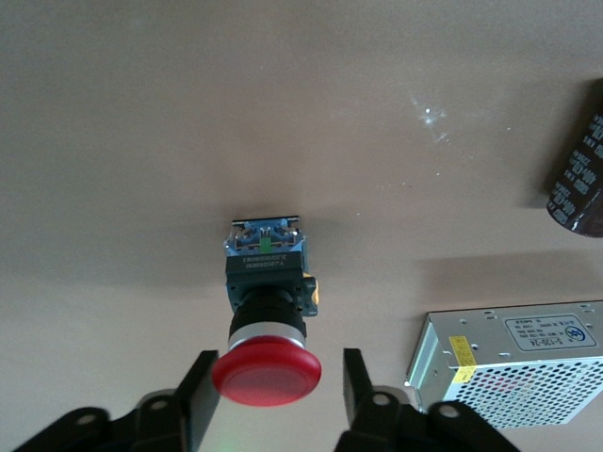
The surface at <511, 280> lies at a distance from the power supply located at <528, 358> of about 4.5 centimetres.
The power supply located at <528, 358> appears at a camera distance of 20.8 centimetres.
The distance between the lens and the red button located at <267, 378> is 12.5 centimetres.
